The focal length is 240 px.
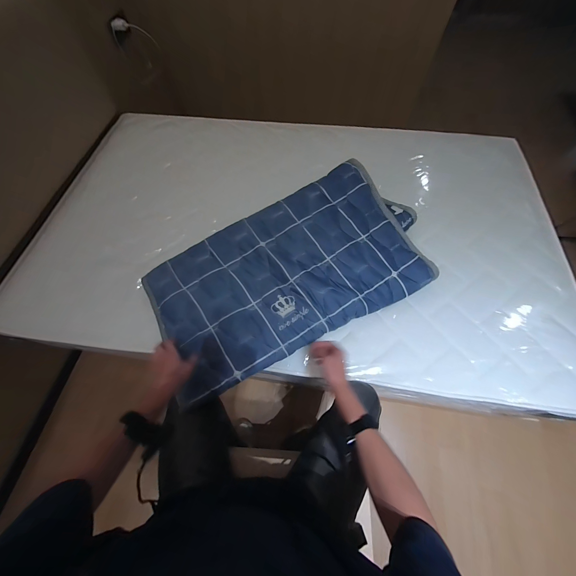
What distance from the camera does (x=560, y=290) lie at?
0.81 meters

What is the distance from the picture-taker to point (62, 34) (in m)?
1.08

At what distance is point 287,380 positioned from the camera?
93.4 cm

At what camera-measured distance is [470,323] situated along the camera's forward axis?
790 millimetres

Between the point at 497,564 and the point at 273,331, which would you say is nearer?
the point at 273,331

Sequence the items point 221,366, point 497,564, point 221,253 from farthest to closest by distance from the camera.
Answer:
point 497,564, point 221,253, point 221,366

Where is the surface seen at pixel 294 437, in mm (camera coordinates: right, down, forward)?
(24, 594, 964)

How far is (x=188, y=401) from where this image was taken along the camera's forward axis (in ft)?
2.00

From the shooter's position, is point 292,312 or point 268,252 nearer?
point 292,312

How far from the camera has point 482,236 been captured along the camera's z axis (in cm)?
88.6

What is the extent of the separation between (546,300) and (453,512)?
88.7cm

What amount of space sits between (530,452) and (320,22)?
1.66 m

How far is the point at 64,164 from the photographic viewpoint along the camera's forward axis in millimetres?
1188

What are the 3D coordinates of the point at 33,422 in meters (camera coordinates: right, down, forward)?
(-1.291, 0.683, 1.232)

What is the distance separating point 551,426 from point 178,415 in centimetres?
168.3

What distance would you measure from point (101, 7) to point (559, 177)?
2.87 m

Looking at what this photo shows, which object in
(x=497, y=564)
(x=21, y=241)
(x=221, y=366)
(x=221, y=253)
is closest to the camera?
(x=221, y=366)

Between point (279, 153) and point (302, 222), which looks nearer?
point (302, 222)

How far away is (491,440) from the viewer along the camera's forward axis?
1.08 meters

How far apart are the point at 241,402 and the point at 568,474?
1431 mm

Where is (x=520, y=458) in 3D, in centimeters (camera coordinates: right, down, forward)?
(100.1, 73.7, 104.5)

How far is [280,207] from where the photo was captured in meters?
0.84

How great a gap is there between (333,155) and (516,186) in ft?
2.53
